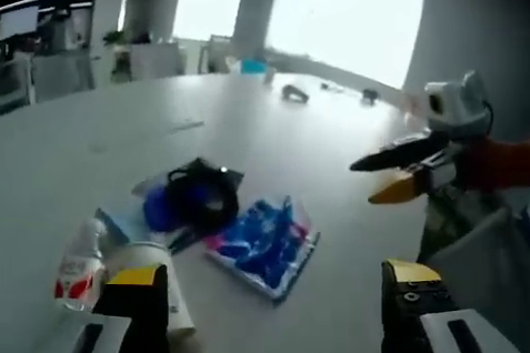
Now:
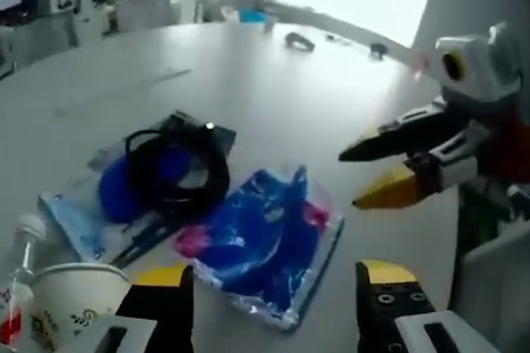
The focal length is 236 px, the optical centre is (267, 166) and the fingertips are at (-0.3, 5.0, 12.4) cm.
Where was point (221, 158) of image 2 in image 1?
[232, 191]
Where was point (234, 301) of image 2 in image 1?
[242, 276]
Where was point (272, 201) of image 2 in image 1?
[268, 220]
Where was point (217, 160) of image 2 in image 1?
[229, 193]
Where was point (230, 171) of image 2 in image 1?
[239, 201]
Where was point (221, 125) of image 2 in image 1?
[232, 169]
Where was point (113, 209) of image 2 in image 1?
[156, 221]
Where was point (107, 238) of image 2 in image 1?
[154, 238]
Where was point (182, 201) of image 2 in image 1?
[206, 219]
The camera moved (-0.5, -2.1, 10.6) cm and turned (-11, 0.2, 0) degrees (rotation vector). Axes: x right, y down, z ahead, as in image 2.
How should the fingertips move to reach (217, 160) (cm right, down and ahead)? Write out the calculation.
Match in image 1: (229, 193)
Lens distortion: small
Corrected for the turn = (229, 193) rotated by (11, -0.2, 0) degrees = (228, 148)
Shift in y = 148 - 160 = -12 px
Pixels from centre = 148 - 166 = -18 px
Depth = (focal length * move down - pixels from centre * move ahead) / shift = (236 * (-2.1) - (-18) * 10.6) / (-12) = (-495.6 - (-190.8)) / (-12) = -304.8 / (-12) = 25.4 cm
Right of the camera = (x - centre x) * depth / focal length = (217 - 267) * 25.4 / 236 = -5.4 cm
Down from the camera = (y - centre y) * depth / focal length = (160 - 166) * 25.4 / 236 = -0.6 cm
Offset = (right, down, depth) - fingertips = (-5.4, -0.6, 25.4) - (-0.3, 5.0, 12.4) = (-5.1, -5.6, 13.0) cm
Would the fingertips close on that exact spot? no
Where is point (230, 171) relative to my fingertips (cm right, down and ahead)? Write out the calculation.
Match in image 1: (239, 201)
Lens distortion: too large to triangulate
Depth by eye: about 26.1 cm
Right of the camera = (x - centre x) * depth / focal length = (230 - 267) * 26.1 / 236 = -4.1 cm
Down from the camera = (y - centre y) * depth / focal length = (171 - 166) * 26.1 / 236 = 0.6 cm
Offset = (right, down, depth) - fingertips = (-4.1, 0.6, 26.1) - (-0.3, 5.0, 12.4) = (-3.8, -4.4, 13.7) cm
Would the fingertips close on that exact spot? no
